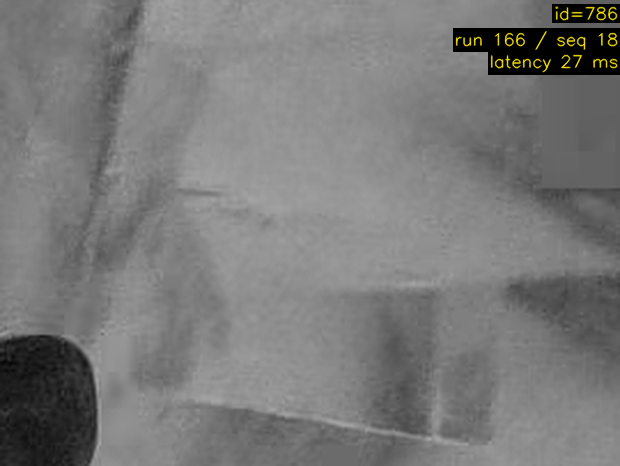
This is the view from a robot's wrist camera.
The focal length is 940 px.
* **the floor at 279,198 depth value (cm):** 81
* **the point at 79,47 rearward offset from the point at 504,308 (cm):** 18
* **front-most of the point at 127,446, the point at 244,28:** point at 127,446
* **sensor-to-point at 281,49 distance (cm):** 88
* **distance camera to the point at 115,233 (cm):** 82
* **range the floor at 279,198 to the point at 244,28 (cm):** 18
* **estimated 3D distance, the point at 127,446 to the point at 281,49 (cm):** 39
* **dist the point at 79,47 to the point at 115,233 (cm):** 20
